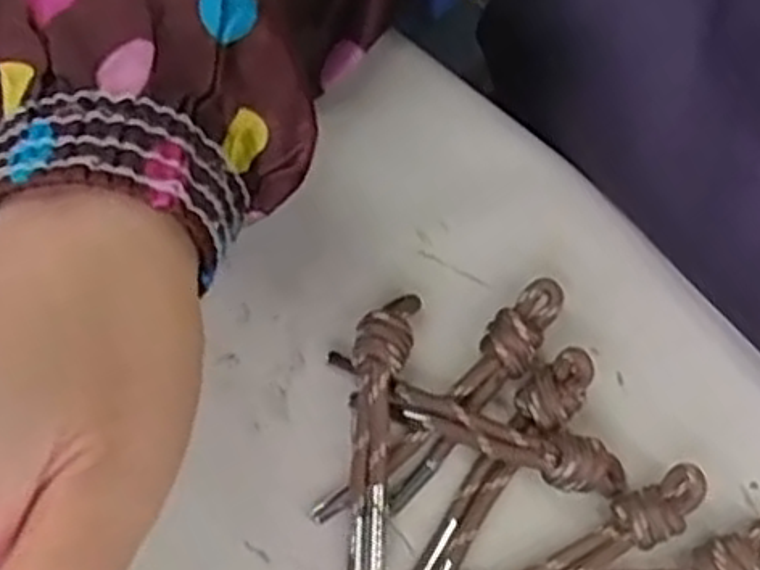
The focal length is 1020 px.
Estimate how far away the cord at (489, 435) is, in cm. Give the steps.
Edge pixels: (388, 398), (627, 482)
Actual span ≈ 7.1 cm
Span in the image = √((627 − 388)² + (482 − 398)²) = 253 px
Depth = focal length × actual span / span in the image = 1020 × 7.1 / 253 = 28.6 cm
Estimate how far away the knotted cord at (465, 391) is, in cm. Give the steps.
Edge pixels: (555, 282), (325, 522)
Actual span ≈ 9.3 cm
Span in the image = √((555 − 325)² + (522 − 282)²) = 332 px
Depth = focal length × actual span / span in the image = 1020 × 9.3 / 332 = 28.6 cm
